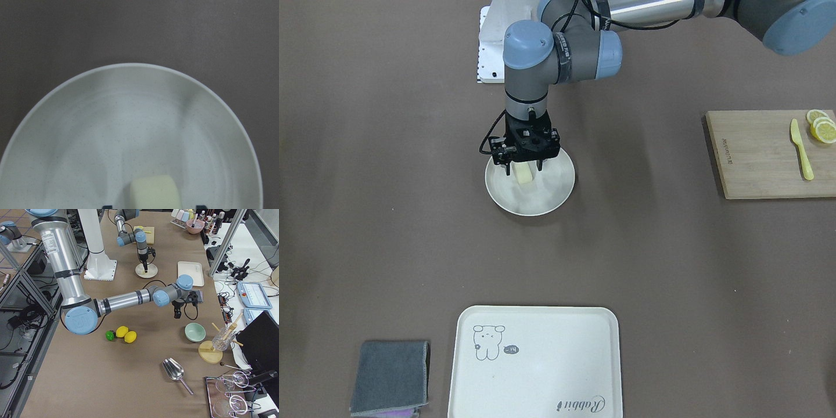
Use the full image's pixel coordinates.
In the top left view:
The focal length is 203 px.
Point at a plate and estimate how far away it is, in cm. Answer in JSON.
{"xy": [131, 122], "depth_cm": 17.7}
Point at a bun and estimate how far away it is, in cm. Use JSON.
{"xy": [154, 191], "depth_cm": 15.7}
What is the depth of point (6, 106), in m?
0.17
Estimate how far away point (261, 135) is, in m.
0.19
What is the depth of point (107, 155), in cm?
17.2
